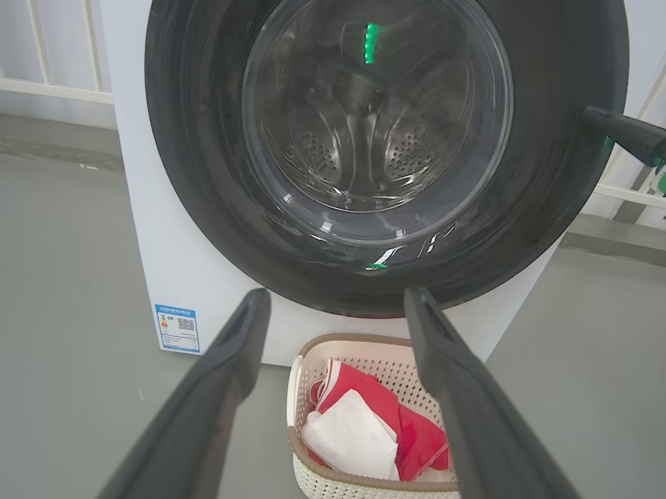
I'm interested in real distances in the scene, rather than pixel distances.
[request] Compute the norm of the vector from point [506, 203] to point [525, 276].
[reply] 15.4 cm
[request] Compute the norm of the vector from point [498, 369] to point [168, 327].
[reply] 71.8 cm
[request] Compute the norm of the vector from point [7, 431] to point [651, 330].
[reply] 158.9 cm
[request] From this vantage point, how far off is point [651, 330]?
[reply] 98.0 cm
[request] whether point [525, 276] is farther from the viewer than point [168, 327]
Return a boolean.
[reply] false
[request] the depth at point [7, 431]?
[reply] 49.9 cm
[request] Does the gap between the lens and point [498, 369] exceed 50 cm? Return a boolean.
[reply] true
